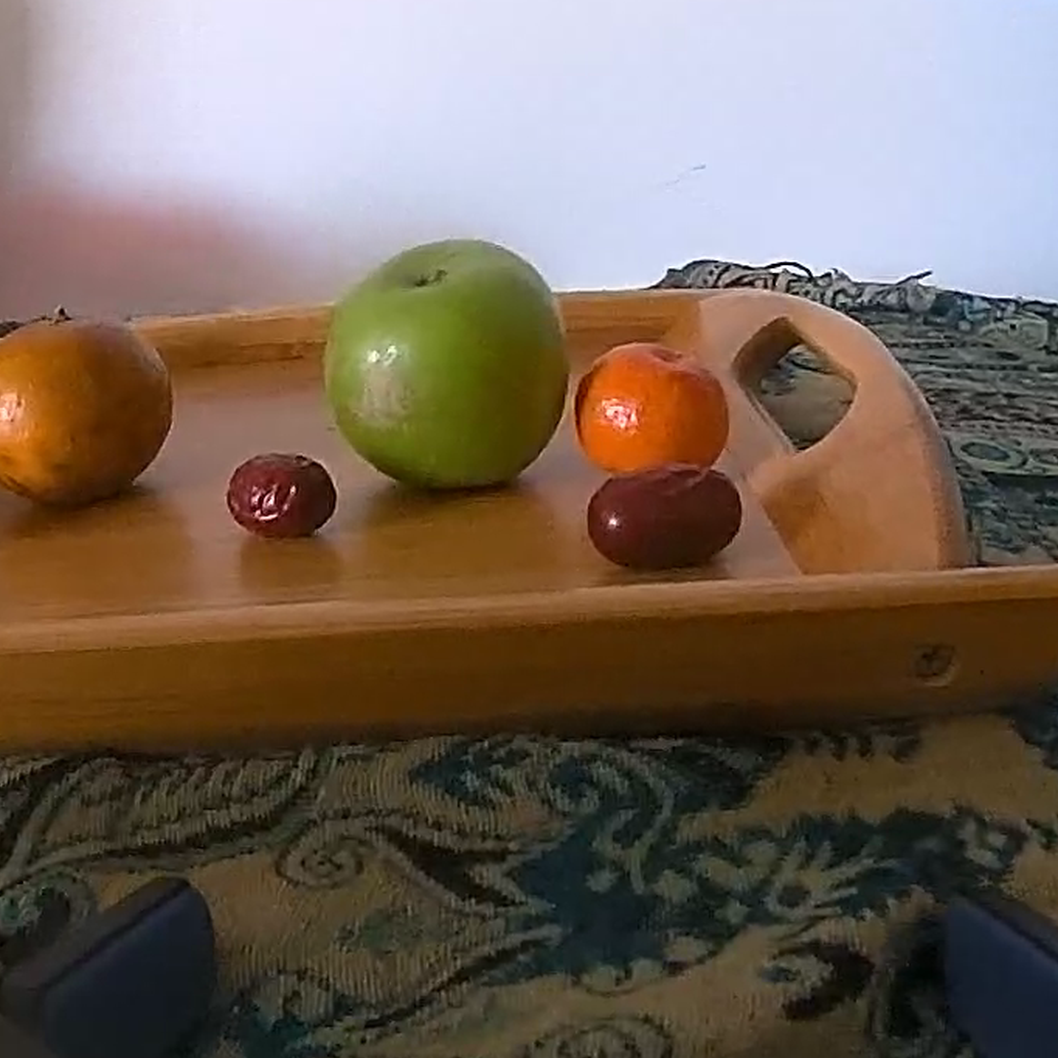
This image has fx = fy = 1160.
Query: Tap the dark purple fruit located at (669, 515) on its side farthest from the green apple. Does it scoot right or left as the camera sees it?
Result: left
Query: To swap the places of the dark purple fruit located at (669, 515) and the green apple, which way in the image must the dark purple fruit located at (669, 515) move, right or left?
Result: left
